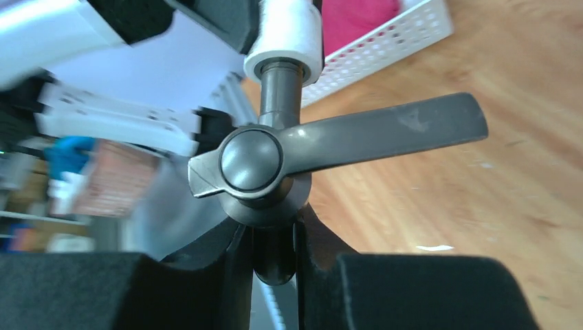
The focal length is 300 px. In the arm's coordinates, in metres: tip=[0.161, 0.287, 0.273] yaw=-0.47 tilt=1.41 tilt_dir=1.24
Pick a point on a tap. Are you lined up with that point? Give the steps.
Tap: at (344, 137)
Where the gripper would land if it went straight down: (439, 264)
Offset right in the image ≈ 0.060 m, after correcting for the viewing angle (in raw pixels, the point is left of the landing spot)
Offset up in the image ≈ -0.004 m
Image right, in the arm's axes = (cos(yaw), sin(yaw)) = (cos(-0.47), sin(-0.47)) = (0.892, -0.453)
Image up, in the arm's axes = (-sin(yaw), cos(yaw)) = (0.453, 0.892)
Move = offset right · image right + offset up · image up = 0.060 · (0.892, -0.453) + (-0.004) · (0.453, 0.892) = (0.052, -0.031) m
Target = tip + move = (0.161, 0.287) + (0.052, -0.031) = (0.213, 0.256) m
Distance to move = √(0.052² + (-0.031)²) = 0.061 m
Lined up (within 0.02 m)? 0.061 ≥ 0.02, so no
